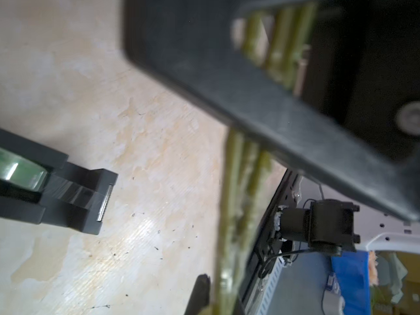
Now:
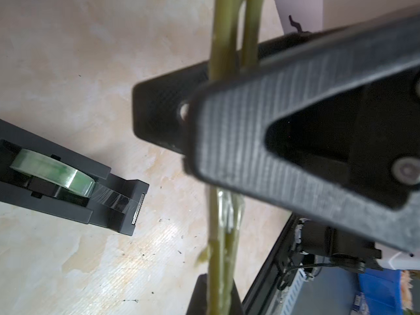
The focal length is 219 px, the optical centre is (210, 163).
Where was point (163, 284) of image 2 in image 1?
[139, 284]
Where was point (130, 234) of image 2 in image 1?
[96, 232]
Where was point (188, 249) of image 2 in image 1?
[166, 244]
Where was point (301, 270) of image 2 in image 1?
[280, 257]
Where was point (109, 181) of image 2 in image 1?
[67, 171]
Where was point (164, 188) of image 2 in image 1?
[137, 179]
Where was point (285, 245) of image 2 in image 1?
[265, 234]
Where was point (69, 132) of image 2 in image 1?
[15, 113]
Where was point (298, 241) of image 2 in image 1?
[277, 228]
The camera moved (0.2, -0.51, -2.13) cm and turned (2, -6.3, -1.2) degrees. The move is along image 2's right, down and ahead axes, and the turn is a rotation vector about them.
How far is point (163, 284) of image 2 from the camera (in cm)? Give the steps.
Match in image 1: (139, 284)
Lens distortion: small, but non-square pixels can throw off triangulation
Depth by eye ≈ 25.9 cm
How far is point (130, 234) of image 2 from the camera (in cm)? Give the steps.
Match in image 1: (96, 232)
Lens distortion: small, but non-square pixels can throw off triangulation
Depth by eye ≈ 18.1 cm
